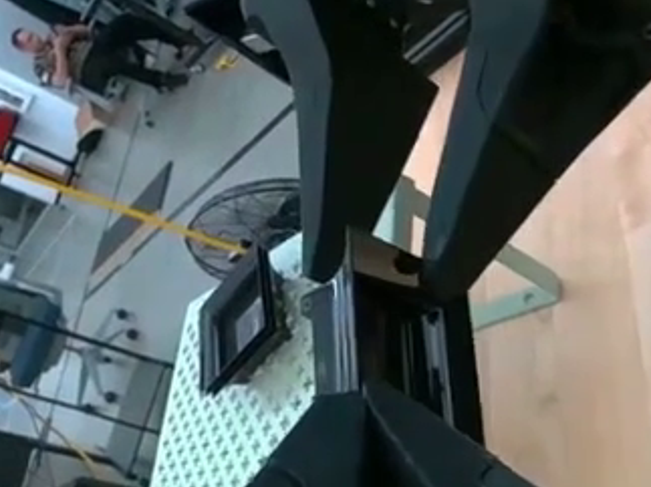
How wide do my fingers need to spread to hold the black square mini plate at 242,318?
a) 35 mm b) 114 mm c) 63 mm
c)
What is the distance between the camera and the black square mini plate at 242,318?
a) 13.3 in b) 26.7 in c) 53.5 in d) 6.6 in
a)
